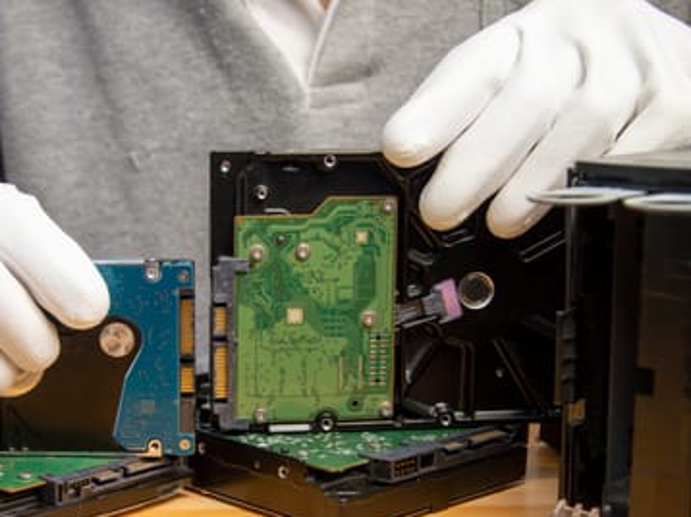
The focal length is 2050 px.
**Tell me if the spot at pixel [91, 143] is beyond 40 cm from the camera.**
Yes.

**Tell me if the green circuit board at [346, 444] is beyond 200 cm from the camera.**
No.

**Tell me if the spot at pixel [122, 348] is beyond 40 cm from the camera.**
Yes.

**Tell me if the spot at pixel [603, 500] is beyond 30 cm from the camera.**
Yes.

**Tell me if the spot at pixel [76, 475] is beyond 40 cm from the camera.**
Yes.

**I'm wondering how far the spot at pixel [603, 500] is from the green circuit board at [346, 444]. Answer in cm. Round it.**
11 cm.

